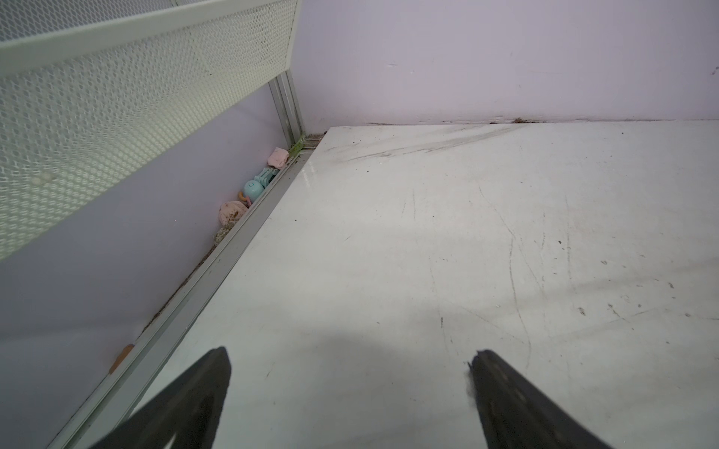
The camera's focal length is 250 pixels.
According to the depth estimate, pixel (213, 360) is 9 cm from the camera.
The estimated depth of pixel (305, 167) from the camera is 37 cm.
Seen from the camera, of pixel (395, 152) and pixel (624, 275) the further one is pixel (395, 152).
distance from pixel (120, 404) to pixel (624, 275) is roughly 40 cm
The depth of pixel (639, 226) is 22 cm.
